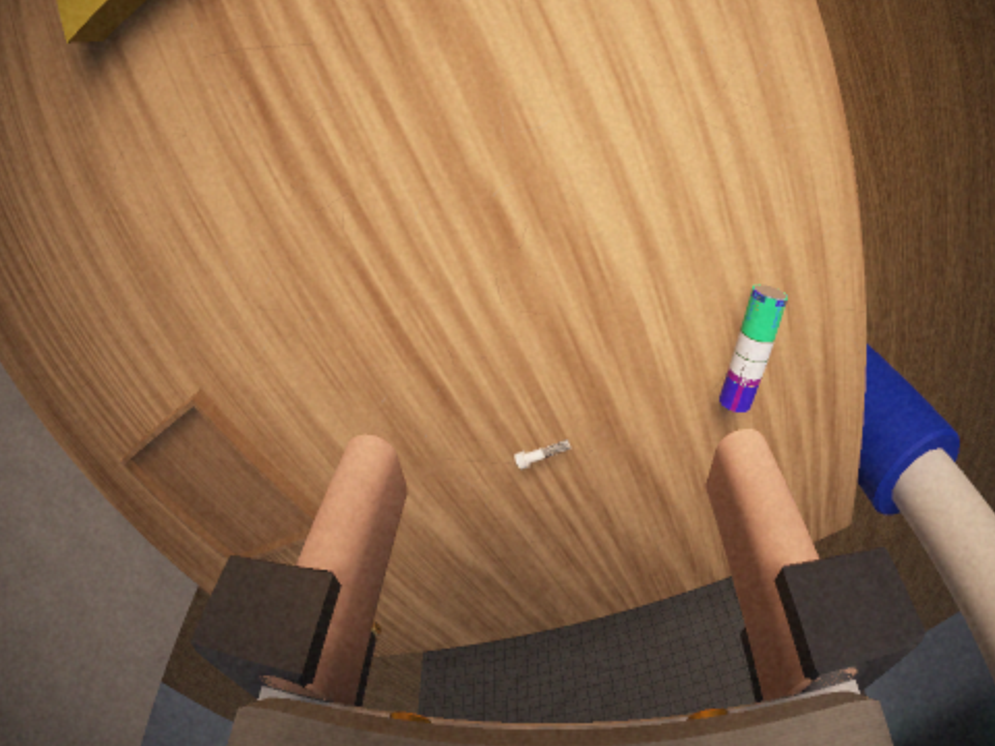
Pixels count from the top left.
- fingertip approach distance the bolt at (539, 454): 0.111m
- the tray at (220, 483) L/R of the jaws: left
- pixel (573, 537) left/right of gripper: right
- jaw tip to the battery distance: 0.150m
